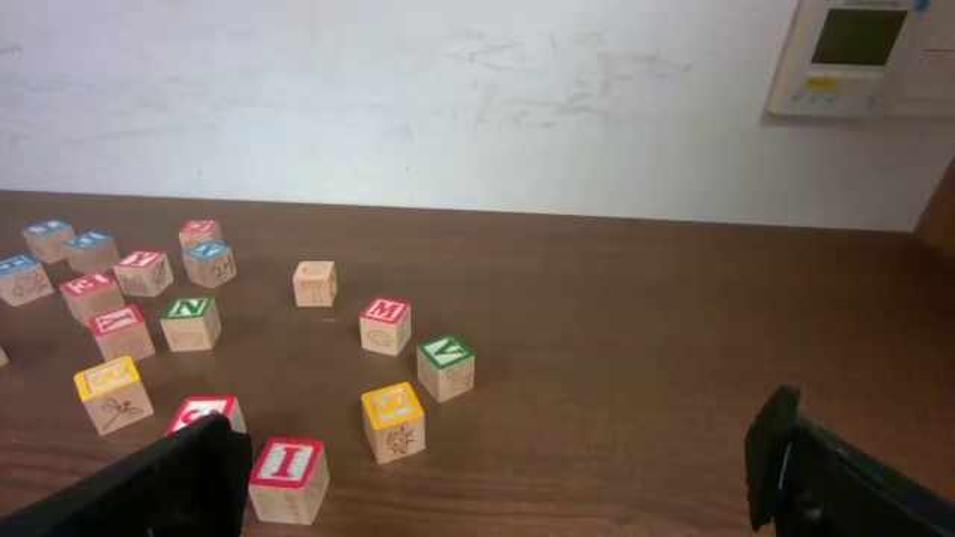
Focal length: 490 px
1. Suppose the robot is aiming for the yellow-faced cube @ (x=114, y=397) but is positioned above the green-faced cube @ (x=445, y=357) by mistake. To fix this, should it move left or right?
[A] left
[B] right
A
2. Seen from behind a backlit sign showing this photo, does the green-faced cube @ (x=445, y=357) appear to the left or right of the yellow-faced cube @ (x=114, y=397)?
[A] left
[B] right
A
